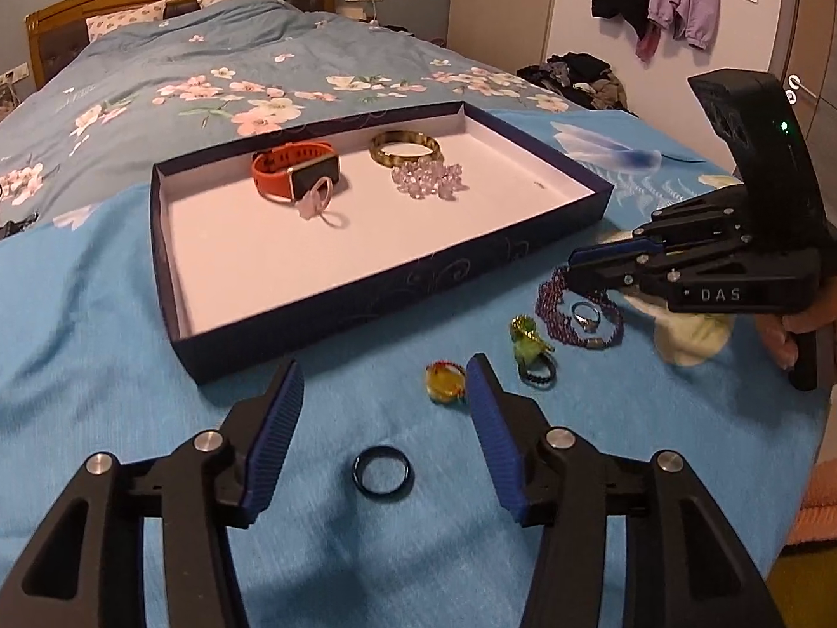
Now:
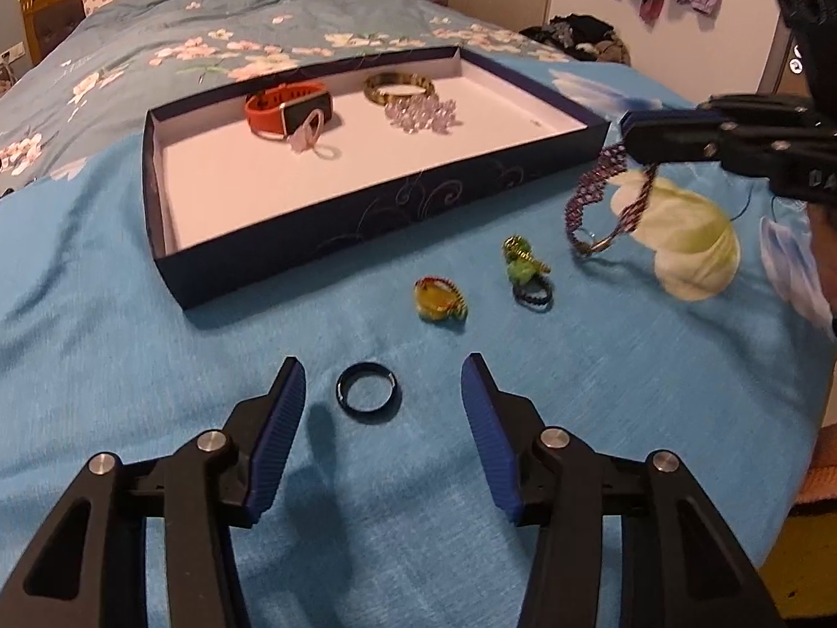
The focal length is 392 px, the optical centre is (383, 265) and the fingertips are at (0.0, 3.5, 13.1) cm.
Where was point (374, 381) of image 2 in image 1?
[388, 462]
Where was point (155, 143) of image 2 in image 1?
[162, 200]
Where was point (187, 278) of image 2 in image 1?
[202, 357]
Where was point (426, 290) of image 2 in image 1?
[437, 374]
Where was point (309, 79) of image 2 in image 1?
[315, 137]
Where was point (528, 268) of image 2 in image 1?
[534, 348]
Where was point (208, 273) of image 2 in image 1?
[223, 352]
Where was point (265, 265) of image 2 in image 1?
[279, 346]
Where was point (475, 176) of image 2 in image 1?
[482, 250]
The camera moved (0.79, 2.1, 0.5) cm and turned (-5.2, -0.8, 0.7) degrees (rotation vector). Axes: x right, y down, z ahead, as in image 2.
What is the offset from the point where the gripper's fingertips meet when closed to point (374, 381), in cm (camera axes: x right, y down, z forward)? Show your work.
In image 1: (388, 462)
Lens distortion: too large to triangulate
Depth ~ 13.9 cm
Right of the camera ~ -0.3 cm
Down from the camera ~ 4.3 cm
Offset = (right, down, depth) - fingertips = (-0.3, 4.3, 13.9) - (0.0, 3.5, 13.1) = (-0.3, 0.8, 0.8) cm
Would the fingertips close on that exact spot? maybe
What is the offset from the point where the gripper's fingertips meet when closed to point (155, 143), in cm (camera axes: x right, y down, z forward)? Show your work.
In image 1: (162, 200)
Lens distortion: too large to triangulate
Depth ~ 23.9 cm
Right of the camera ~ -16.5 cm
Down from the camera ~ -8.8 cm
Offset = (right, down, depth) - fingertips = (-16.5, -8.8, 23.9) - (0.0, 3.5, 13.1) = (-16.5, -12.3, 10.8) cm
Would the fingertips close on that exact spot? no
